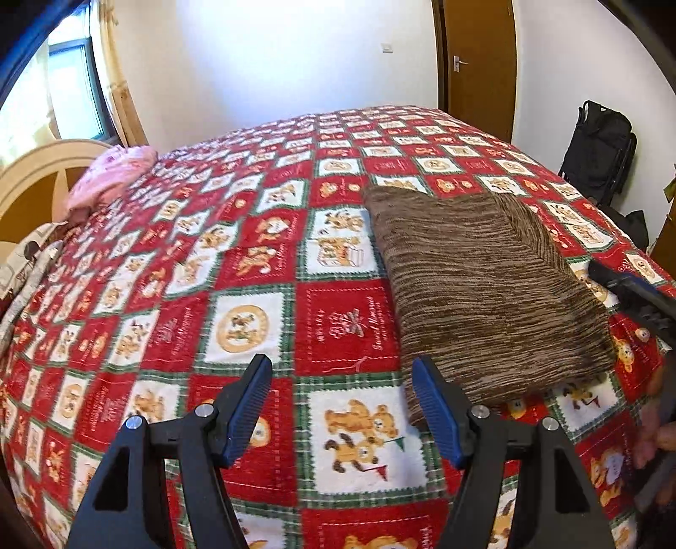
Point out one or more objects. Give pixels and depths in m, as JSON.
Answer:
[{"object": "brown knit garment", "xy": [486, 291], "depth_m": 0.180}, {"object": "teddy-bear quilt", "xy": [245, 325], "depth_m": 0.224}]

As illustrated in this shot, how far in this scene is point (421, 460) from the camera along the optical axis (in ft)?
0.45

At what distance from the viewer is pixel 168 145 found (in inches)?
62.56

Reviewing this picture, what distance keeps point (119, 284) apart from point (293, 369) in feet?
1.17

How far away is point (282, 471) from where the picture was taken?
0.14 metres

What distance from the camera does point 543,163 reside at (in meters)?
1.66

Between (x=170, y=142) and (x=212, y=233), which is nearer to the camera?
(x=212, y=233)

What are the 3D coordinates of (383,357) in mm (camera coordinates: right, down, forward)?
(32, 50, 191)

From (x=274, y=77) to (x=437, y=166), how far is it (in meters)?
1.86

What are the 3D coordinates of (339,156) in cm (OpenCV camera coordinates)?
(-0.4, -27.8, 48.8)

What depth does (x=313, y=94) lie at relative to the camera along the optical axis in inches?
63.68

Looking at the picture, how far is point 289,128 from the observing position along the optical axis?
2.855ft

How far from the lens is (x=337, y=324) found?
0.709 ft

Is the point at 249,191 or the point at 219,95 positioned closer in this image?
the point at 249,191

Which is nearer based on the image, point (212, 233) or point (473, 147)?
point (212, 233)

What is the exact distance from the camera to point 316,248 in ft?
0.94

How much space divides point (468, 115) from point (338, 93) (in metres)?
1.18

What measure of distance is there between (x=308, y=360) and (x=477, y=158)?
54.3cm
